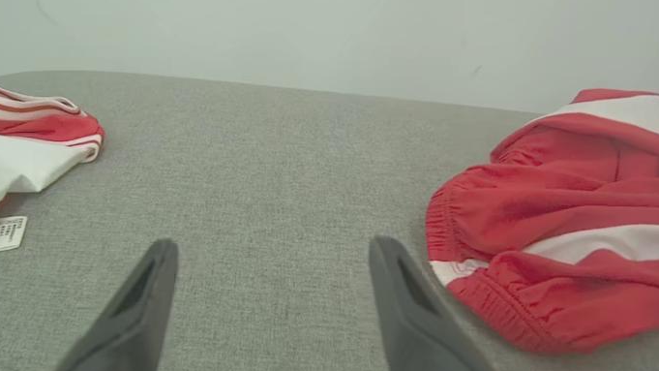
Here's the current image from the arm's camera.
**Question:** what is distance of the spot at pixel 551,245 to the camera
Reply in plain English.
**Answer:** The z-distance from the camera to the spot at pixel 551,245 is 24.4 centimeters.

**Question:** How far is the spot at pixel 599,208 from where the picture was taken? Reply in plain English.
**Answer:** In camera coordinates, the spot at pixel 599,208 has a depth of 24.6 centimeters.

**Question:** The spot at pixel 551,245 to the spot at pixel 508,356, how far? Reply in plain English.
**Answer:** The 3D distance between the spot at pixel 551,245 and the spot at pixel 508,356 comes to 6.0 centimeters.

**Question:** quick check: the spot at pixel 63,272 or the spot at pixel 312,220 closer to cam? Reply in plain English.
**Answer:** Comparing the spot at pixel 63,272 with the spot at pixel 312,220, the nearer to the camera is the spot at pixel 63,272.

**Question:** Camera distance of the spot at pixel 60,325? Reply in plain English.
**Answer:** From the lens, the spot at pixel 60,325 is about 19.6 centimeters away.

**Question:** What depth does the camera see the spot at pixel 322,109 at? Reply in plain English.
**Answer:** The photo places the spot at pixel 322,109 at a depth of 43.9 centimeters.

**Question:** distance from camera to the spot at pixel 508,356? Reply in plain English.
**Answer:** In camera coordinates, the spot at pixel 508,356 has a depth of 22.2 centimeters.

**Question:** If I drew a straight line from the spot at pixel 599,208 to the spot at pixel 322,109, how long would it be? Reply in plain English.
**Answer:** A string stretched from the spot at pixel 599,208 to the spot at pixel 322,109 would measure 25.1 centimeters.

